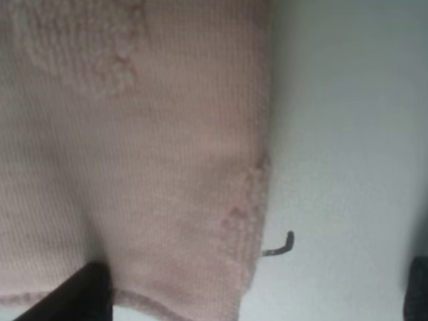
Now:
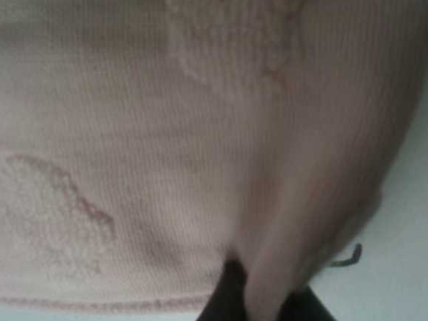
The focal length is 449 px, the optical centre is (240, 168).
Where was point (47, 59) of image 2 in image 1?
out of view
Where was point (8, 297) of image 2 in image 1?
out of view
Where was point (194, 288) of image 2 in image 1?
[125, 284]
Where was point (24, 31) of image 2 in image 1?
out of view
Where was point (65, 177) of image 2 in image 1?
out of view
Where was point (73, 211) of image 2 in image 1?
out of view
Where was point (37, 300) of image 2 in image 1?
out of view
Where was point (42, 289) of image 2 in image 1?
out of view
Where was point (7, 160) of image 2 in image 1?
out of view
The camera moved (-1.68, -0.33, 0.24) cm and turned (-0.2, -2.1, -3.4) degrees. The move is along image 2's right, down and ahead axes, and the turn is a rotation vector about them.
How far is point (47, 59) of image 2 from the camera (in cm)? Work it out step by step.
Same point in image 1: out of view, so can't triangulate
Estimated depth ≈ 9.9 cm
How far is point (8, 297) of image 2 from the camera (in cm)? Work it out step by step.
Same point in image 1: out of view, so can't triangulate
Estimated depth ≈ 13.3 cm
